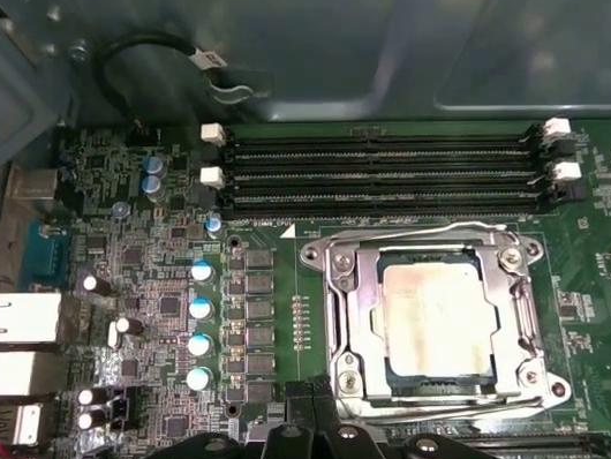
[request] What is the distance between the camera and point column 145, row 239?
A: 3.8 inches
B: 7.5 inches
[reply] B
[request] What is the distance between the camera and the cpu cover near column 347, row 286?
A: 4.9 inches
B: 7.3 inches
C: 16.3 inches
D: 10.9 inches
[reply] B
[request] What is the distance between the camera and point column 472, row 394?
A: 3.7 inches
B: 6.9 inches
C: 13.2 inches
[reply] B
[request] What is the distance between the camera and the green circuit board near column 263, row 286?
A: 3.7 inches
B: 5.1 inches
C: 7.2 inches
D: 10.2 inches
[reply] C
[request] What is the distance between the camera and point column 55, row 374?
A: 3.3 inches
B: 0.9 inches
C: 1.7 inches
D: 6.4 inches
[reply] D
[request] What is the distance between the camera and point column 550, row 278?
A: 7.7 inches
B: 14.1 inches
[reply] A
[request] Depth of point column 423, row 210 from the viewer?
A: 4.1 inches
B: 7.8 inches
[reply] B
